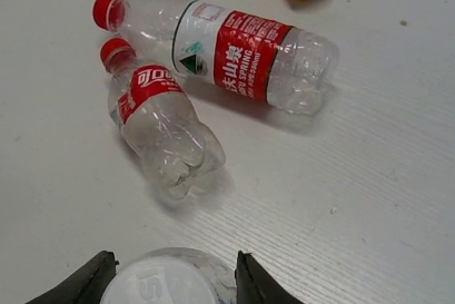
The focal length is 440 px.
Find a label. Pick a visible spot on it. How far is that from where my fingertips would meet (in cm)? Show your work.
Where the fingertips would meet: at (176, 263), depth ~ 14.9 cm
Label: at (228, 47), depth ~ 34.7 cm
Ahead = object depth - fingertip depth = 34.7 - 14.9 = 19.8 cm
Right of the fingertips ~ 3.3 cm
Down from the fingertips ~ -15.0 cm
Distance = sqrt(ahead**2 + right**2 + down**2) = sqrt(19.8**2 + 3.3**2 + (-15.0)**2) = 25.1 cm
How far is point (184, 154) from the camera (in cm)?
32.7
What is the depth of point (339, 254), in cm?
32.8
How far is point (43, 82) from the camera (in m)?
0.44
